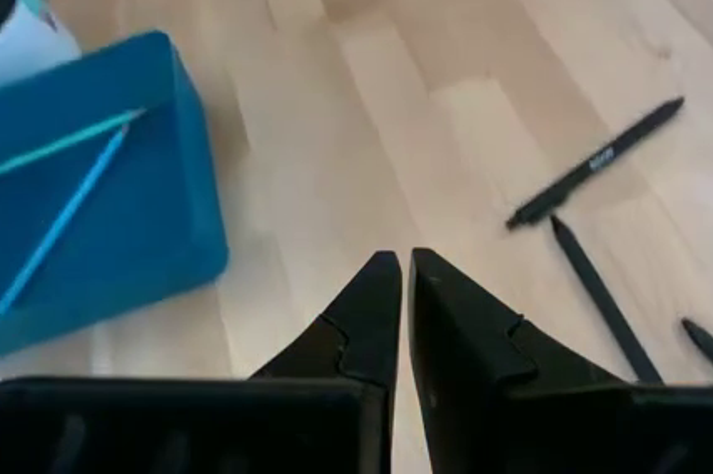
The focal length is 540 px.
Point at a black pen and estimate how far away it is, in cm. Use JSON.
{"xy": [551, 197], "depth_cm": 33.7}
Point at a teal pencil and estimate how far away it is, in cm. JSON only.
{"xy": [124, 117], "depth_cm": 44.4}
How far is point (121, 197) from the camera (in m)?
0.414
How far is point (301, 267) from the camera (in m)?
0.358
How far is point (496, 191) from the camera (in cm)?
35.4
